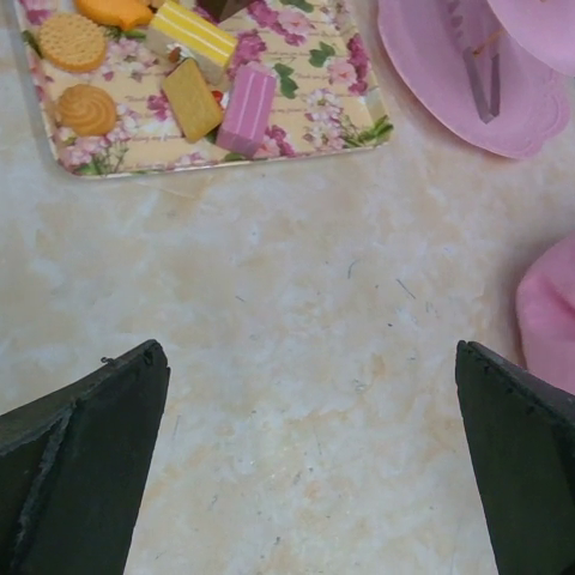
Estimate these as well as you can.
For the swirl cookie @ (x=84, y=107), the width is 4 centimetres.
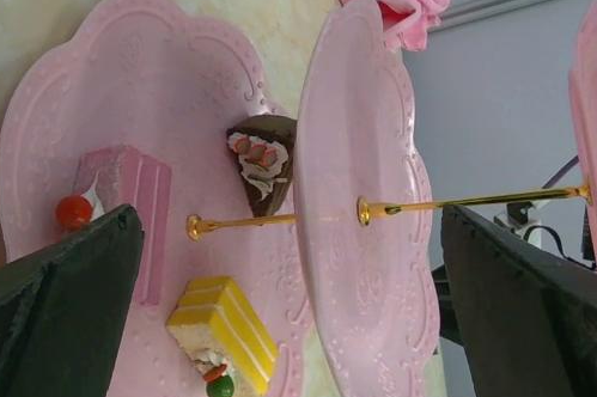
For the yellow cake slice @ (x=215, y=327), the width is 4 centimetres.
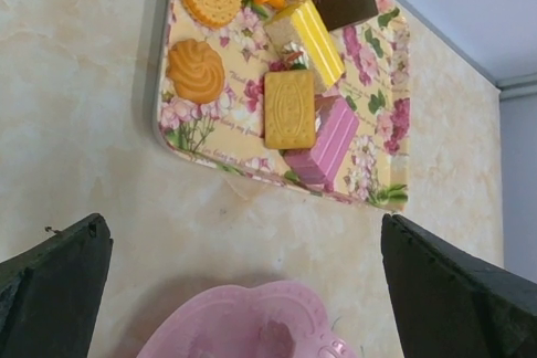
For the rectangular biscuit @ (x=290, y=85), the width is 3 centimetres.
